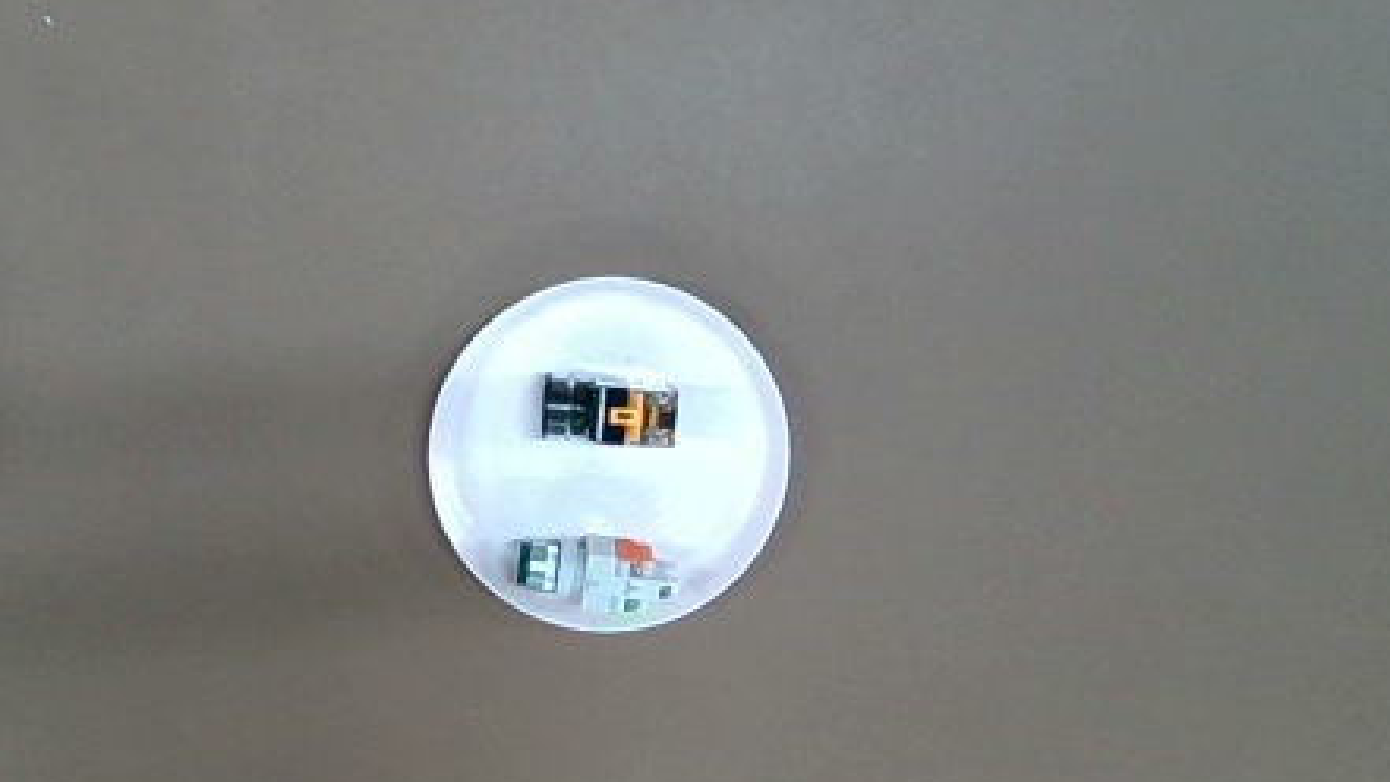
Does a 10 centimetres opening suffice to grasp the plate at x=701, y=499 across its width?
nope
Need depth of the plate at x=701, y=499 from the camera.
about 64.1 centimetres
